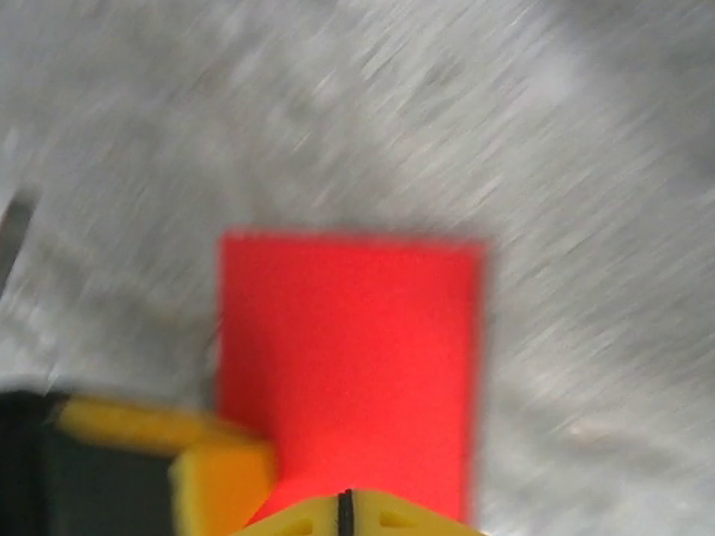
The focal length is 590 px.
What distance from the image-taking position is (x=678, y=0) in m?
0.114

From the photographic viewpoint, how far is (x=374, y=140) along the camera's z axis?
0.156 m

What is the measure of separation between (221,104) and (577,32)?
0.111 metres

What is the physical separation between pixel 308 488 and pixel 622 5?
147 millimetres

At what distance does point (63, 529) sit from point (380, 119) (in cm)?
13.1

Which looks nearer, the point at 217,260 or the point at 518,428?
the point at 518,428

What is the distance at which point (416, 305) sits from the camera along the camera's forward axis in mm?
150

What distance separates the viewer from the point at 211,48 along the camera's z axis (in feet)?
0.632

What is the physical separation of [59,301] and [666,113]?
24.9 cm

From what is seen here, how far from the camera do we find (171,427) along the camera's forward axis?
174 mm

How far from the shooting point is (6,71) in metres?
0.282

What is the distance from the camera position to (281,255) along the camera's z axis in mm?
177

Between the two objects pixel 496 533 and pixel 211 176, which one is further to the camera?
pixel 211 176

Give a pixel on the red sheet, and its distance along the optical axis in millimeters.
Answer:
[352, 347], 163 millimeters

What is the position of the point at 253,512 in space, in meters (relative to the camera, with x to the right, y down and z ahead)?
(-0.032, 0.074, 0.172)

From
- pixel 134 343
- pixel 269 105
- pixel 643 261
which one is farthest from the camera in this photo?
pixel 134 343

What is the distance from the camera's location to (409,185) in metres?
0.150

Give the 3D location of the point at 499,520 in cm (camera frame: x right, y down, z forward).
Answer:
(3.4, 6.1, 13.8)
